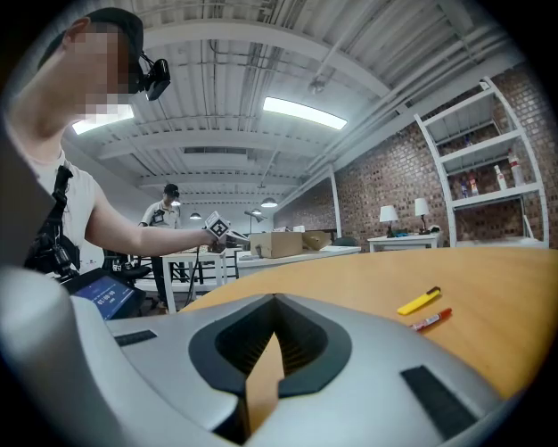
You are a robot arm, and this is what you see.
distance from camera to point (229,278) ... 230 cm
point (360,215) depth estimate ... 242 cm
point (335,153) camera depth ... 255 cm
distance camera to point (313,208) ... 395 cm
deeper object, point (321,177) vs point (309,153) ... Point (321,177)
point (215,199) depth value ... 462 cm
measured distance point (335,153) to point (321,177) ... 90 cm
